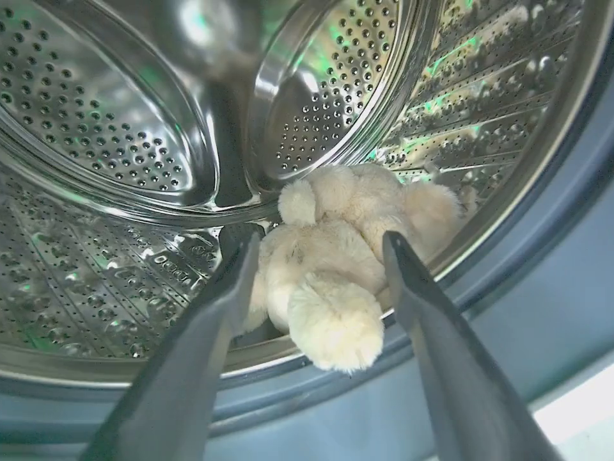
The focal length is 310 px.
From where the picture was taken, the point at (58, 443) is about 13.1 cm away.
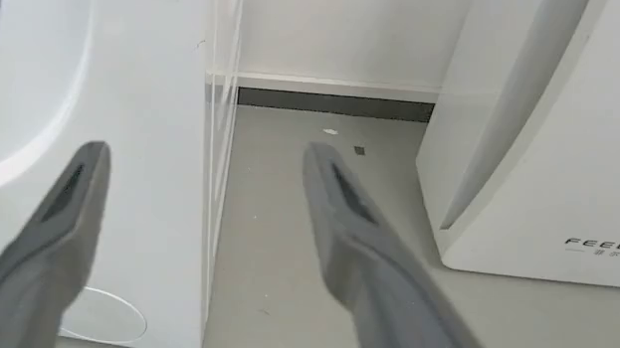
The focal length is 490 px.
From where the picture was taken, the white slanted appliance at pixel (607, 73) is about 48.3 cm away.
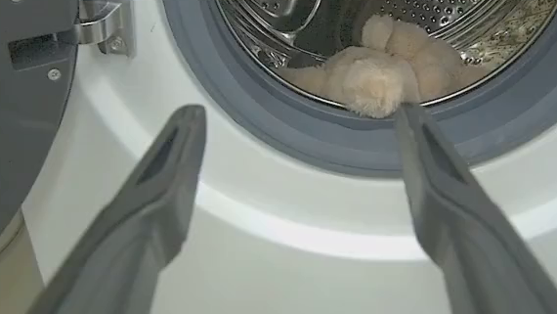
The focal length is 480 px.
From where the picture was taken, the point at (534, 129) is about 36.5 cm away.
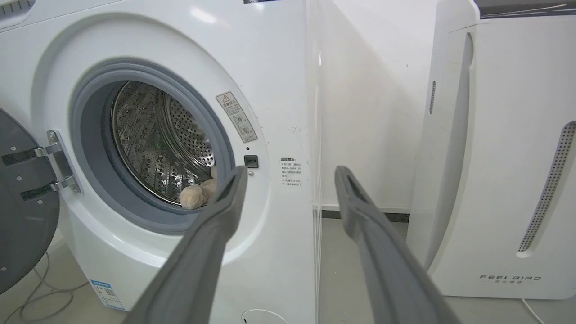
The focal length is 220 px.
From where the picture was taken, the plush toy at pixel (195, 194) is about 50.4 cm away.
